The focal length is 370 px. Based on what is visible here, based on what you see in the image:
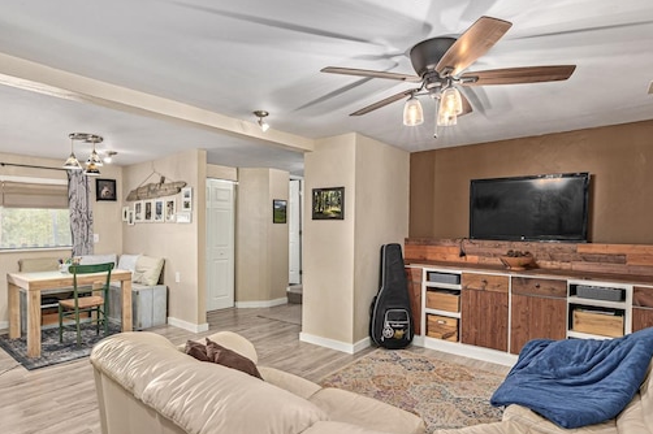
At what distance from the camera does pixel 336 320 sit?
416 cm

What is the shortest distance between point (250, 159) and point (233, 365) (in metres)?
4.20

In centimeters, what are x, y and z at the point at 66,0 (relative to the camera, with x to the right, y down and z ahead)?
(-116, -96, 172)

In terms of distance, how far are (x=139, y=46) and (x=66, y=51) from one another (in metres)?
0.45

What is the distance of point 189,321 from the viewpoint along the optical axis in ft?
16.1

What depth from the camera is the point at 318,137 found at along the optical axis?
13.9ft

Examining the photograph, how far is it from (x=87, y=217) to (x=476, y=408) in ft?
18.9

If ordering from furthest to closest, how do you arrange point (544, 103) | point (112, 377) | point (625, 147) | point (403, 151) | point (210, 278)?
point (210, 278) > point (403, 151) > point (625, 147) > point (544, 103) > point (112, 377)

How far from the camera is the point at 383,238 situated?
14.7ft

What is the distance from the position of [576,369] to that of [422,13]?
2.10m

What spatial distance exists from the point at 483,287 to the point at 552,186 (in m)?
1.27

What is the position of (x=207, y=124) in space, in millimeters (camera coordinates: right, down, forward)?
(-1024, -798, 3278)

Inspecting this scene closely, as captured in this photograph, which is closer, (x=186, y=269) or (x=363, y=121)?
(x=363, y=121)

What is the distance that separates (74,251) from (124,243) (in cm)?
73

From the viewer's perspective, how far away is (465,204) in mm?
4524

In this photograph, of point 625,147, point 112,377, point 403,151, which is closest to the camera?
point 112,377

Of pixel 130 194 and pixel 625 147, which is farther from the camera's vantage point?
pixel 130 194

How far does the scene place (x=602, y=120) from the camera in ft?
11.4

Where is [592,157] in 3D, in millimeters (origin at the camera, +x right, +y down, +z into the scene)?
(2659, -588, 3732)

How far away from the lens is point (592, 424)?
170cm

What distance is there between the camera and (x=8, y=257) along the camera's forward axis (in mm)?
5108

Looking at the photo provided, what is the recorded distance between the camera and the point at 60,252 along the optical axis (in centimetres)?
553

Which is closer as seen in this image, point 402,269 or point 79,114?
point 79,114
